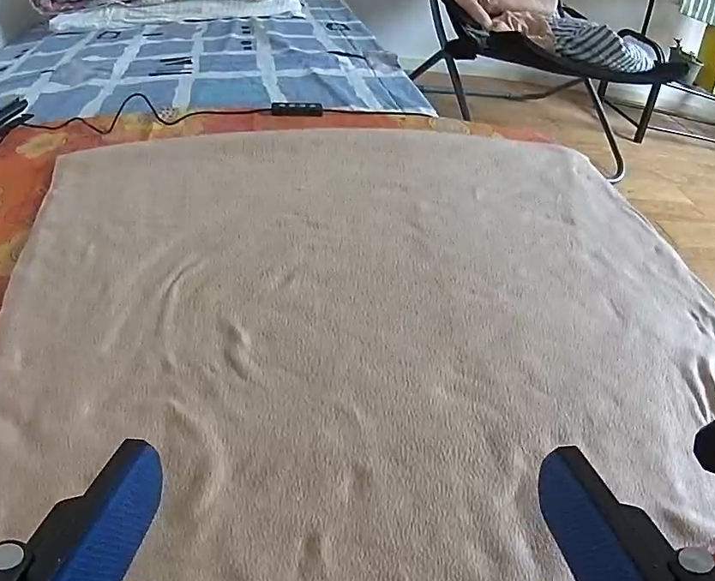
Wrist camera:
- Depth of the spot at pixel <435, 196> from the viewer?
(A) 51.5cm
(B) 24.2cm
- A
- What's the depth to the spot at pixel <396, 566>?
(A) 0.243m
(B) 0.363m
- A
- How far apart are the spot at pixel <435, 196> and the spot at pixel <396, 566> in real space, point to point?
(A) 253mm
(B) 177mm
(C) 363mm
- C
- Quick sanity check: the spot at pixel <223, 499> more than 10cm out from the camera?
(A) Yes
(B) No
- A
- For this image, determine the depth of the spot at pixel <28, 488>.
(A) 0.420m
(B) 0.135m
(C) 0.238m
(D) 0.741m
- C
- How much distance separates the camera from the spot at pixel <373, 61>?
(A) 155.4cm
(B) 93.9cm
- B
